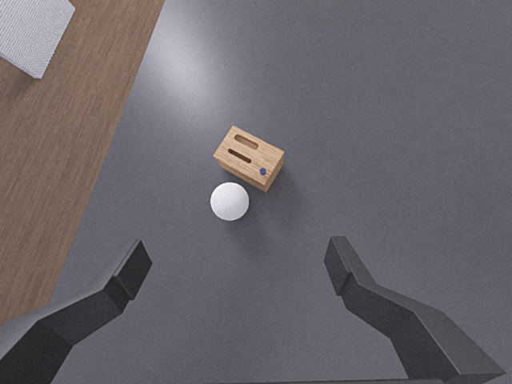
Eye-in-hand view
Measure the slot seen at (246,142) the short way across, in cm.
1.2
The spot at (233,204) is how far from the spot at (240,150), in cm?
8.5
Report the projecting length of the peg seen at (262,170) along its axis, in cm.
0.6
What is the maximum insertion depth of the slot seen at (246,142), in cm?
1.0
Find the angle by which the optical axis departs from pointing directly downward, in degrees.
13
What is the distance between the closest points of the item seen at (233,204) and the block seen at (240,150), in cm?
1.6
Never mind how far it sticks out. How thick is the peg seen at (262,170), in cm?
1.0
